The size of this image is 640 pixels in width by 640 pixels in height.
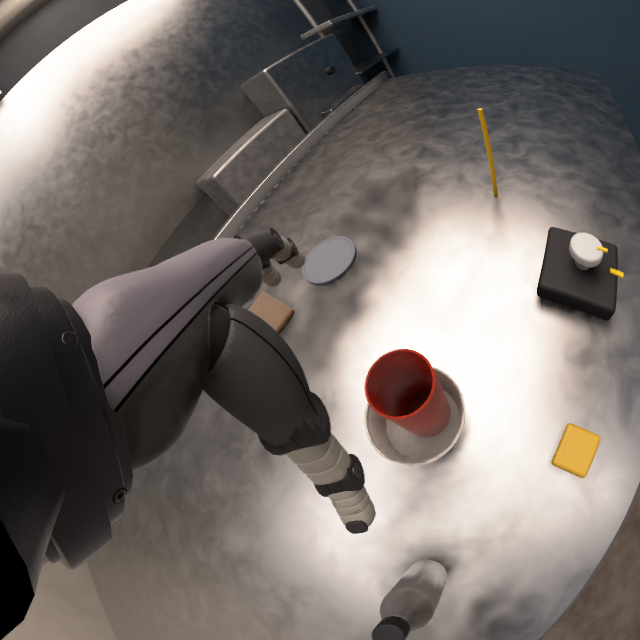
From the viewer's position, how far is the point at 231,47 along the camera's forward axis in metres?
1.056

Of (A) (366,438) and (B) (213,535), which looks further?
(B) (213,535)

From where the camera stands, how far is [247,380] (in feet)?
0.247

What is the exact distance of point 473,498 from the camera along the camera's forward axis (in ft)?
0.788

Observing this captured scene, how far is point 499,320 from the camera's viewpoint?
12.79 inches

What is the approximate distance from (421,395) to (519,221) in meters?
0.334

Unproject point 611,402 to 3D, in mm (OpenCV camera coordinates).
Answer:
(343, 97, 192)

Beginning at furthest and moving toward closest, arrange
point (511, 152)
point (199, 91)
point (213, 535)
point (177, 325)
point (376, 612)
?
point (199, 91) > point (511, 152) > point (213, 535) > point (376, 612) > point (177, 325)

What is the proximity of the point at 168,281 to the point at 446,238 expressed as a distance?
467 millimetres

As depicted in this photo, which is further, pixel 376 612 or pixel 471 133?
pixel 471 133

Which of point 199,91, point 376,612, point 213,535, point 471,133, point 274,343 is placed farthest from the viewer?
point 199,91

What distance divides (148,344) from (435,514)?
13.52 inches

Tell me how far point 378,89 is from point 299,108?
437 millimetres

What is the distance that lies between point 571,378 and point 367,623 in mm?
397

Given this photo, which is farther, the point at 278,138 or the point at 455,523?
the point at 278,138

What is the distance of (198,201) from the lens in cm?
141.4

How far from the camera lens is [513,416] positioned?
10.30 inches

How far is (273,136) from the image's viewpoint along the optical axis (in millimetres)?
1186

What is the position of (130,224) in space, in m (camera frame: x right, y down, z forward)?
(-0.953, -0.481, 1.136)

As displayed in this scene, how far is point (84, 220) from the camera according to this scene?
0.956m

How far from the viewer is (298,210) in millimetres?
727

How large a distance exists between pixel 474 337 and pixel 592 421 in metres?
0.197

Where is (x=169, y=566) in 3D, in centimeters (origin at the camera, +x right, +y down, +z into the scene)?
(-31.9, 52.3, 37.1)
